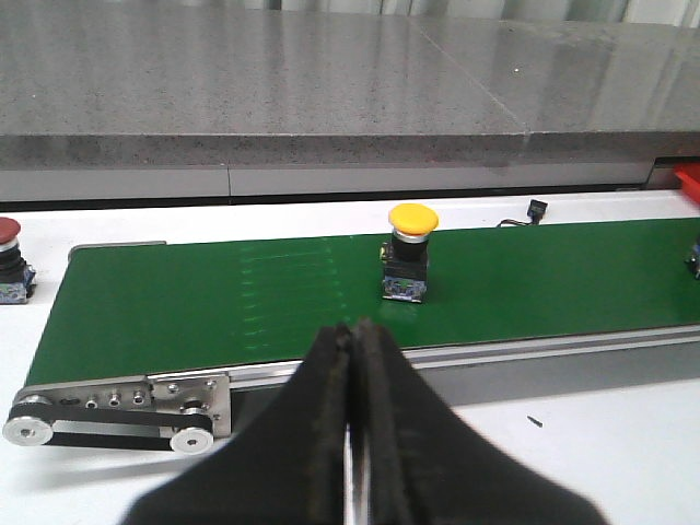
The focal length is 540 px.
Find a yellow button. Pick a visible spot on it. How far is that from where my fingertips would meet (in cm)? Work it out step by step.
Where the fingertips would meet: pixel (349, 393), depth: about 11.6 cm
Yellow button: pixel (413, 219), depth: about 42.3 cm
Forward = object depth - fingertip depth = 42.3 - 11.6 = 30.7 cm
Right of the fingertips: about 5.0 cm
Down from the fingertips: about -4.9 cm
Total distance = sqrt(forward^2 + right^2 + down^2) = sqrt(30.7^2 + 5.0^2 + (-4.9)^2) = 31.5 cm
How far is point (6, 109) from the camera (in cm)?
61.7
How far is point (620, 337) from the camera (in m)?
0.430
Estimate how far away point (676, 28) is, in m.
1.255
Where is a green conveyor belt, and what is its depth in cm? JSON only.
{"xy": [137, 311], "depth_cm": 40.7}
